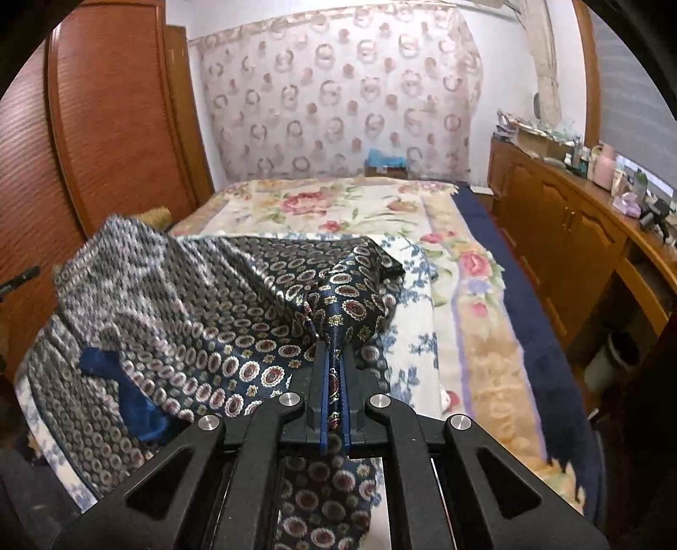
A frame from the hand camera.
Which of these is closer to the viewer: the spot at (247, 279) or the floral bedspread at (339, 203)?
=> The spot at (247, 279).
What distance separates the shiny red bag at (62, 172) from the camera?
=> This photo doesn't show any shiny red bag.
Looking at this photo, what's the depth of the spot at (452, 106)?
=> Approx. 1.476 m.
